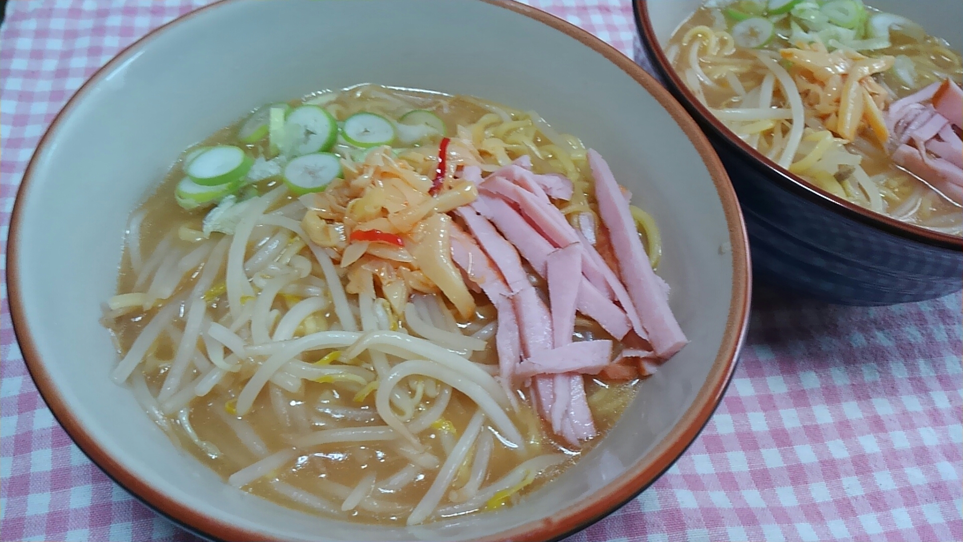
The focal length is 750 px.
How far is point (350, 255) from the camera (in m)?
0.18
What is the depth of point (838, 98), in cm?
21.7
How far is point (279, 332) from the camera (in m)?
0.17
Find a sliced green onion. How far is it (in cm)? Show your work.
Position in the image: (218, 166)
Opposite edges: (185, 172), (253, 159)
Size in the image = √((253 − 185)² + (172 − 159)²) = 69 px
Actual size ≈ 1.8 cm
Depth = focal length × actual size ÷ size in the image = 750 × 1.8 ÷ 69 = 19.6 cm
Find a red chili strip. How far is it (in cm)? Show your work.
Position in the image: (440, 167)
Opposite edges: (433, 195), (446, 137)
Size in the image = √((446 − 433)² + (195 − 137)²) = 59 px
Actual size ≈ 1.5 cm
Depth = focal length × actual size ÷ size in the image = 750 × 1.5 ÷ 59 = 19.1 cm
